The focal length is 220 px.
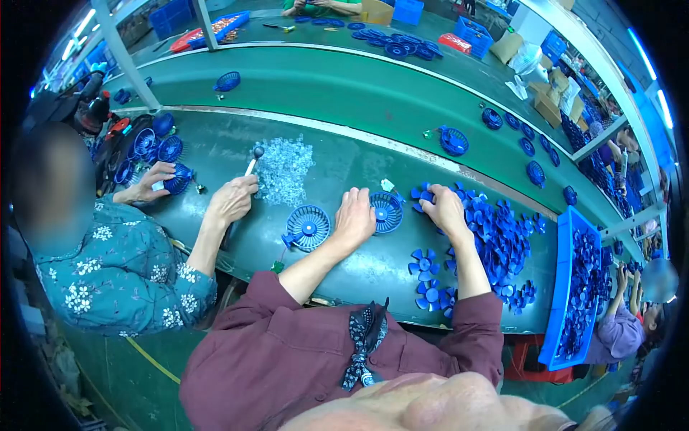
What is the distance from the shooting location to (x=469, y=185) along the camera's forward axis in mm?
533

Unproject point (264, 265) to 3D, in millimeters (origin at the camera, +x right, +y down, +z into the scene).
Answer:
(-178, 100, 448)

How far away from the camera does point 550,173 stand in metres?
0.58

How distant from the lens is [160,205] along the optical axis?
0.44 meters

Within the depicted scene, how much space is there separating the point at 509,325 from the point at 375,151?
604 millimetres

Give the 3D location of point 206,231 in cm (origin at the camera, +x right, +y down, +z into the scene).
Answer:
(-27.0, 2.4, 36.3)

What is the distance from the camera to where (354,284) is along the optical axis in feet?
1.48

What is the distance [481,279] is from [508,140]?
58.7cm

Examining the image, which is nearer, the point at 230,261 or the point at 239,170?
the point at 230,261

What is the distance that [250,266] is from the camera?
0.44 m

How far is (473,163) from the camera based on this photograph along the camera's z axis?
55.9 cm

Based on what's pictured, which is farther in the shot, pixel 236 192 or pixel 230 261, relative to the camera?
pixel 230 261

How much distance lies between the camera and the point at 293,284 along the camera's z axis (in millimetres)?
376

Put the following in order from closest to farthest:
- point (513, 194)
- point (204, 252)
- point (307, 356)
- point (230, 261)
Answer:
point (307, 356) → point (204, 252) → point (230, 261) → point (513, 194)

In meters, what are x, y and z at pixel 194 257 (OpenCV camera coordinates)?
(-0.296, 0.075, 0.351)

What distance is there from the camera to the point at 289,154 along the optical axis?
0.52 metres

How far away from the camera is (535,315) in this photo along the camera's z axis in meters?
0.45

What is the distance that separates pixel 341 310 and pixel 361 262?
14.8 centimetres

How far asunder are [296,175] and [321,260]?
0.729ft

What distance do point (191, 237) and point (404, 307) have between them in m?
0.53

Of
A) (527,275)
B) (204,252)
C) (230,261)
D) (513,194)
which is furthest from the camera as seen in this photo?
(513,194)

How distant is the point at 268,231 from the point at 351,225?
19.4cm

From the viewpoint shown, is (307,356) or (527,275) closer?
(307,356)
